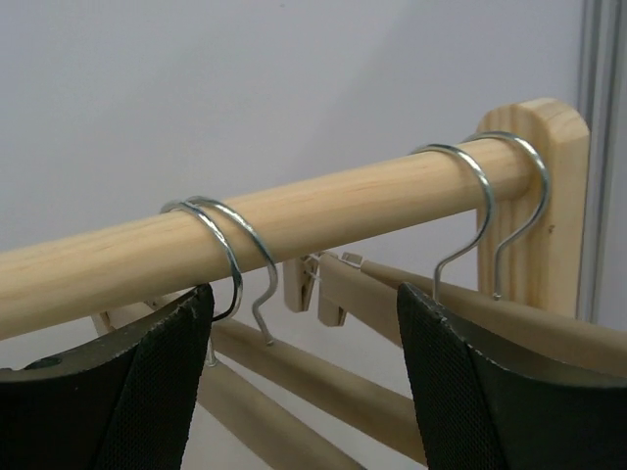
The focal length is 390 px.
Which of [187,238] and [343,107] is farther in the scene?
[343,107]

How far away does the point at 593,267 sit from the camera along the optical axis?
0.55 meters

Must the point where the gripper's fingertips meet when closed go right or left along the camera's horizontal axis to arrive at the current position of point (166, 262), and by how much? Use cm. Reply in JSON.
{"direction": "left", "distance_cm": 4.4}

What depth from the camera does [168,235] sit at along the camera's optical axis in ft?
0.41

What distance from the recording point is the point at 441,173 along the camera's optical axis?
0.15m

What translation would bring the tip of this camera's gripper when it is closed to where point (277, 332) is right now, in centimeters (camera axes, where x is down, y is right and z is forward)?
(9.1, -3.9, 30.6)

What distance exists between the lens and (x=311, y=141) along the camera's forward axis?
15.39 inches

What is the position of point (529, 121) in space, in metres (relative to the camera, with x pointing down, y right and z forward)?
(-0.046, 0.086, 0.151)

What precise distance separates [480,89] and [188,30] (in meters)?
0.32

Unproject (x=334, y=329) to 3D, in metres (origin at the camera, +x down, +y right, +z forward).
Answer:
(0.113, 0.026, 0.477)

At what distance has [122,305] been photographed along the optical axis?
0.13m

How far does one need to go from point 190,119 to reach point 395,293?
0.856ft

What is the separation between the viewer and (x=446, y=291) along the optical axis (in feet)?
0.63

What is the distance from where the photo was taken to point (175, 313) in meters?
0.11

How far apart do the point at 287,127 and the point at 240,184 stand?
73mm

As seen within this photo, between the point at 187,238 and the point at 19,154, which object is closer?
the point at 187,238

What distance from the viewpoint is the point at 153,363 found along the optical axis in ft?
0.30

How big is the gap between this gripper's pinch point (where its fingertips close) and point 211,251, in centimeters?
4.1

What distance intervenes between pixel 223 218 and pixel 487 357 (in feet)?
0.29

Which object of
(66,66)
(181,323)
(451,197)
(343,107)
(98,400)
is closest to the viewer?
(98,400)

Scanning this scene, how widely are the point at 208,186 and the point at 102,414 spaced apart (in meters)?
0.32

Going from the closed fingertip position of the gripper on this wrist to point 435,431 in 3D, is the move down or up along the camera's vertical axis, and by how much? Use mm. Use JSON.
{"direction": "down", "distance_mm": 33}

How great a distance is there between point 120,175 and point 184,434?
0.29m

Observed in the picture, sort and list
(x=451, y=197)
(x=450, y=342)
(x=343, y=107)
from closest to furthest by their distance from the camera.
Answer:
(x=450, y=342), (x=451, y=197), (x=343, y=107)

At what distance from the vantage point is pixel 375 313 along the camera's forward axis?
208mm

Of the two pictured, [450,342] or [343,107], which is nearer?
[450,342]

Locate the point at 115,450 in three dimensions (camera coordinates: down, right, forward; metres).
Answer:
(0.042, -0.039, 0.075)
